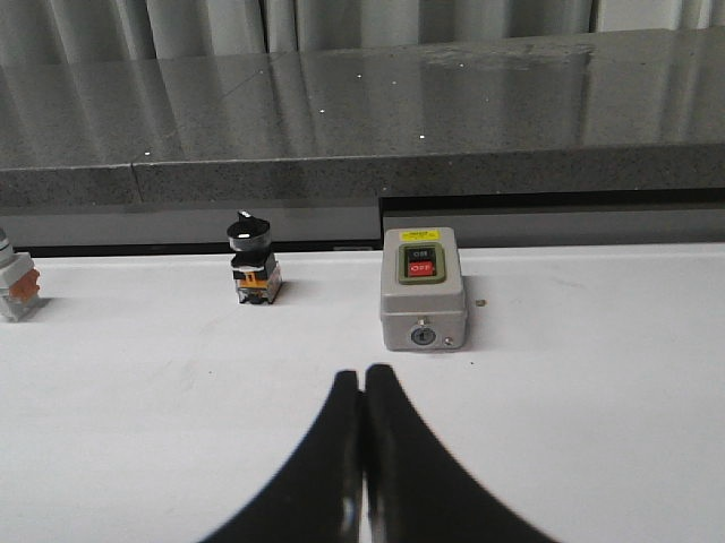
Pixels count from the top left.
Operator: Give me the range from the camera to the spot at (611, 263).
[A] 0.058 metres
[B] 0.477 metres
[C] 0.117 metres
[D] 0.236 metres
Robot: B
Operator: Can you see whether the spot at (433, 36) or the spot at (665, 155) is farther from the camera?
[A] the spot at (433, 36)
[B] the spot at (665, 155)
Robot: A
Operator: Which object, the spot at (308, 270) or the spot at (677, 322), has more distance to the camera?
[A] the spot at (308, 270)
[B] the spot at (677, 322)
Robot: A
Operator: How far is the spot at (446, 508) from me, looking through this camera?
[A] 0.144 metres
[B] 0.066 metres
[C] 0.014 metres
[D] 0.030 metres
Robot: B
Operator: For this image, is the spot at (392, 419) less than 0.057 metres away from the camera?
[A] No
[B] Yes
Robot: A
Operator: Now find how far the spot at (611, 263) is from the spot at (446, 508).
[A] 1.484 metres
[B] 0.255 metres
[C] 0.825 metres
[D] 0.459 metres
Robot: D
Operator: What's the length of the vector from the spot at (677, 322) to the spot at (392, 419)?
[A] 0.382 metres
[B] 0.207 metres
Robot: A
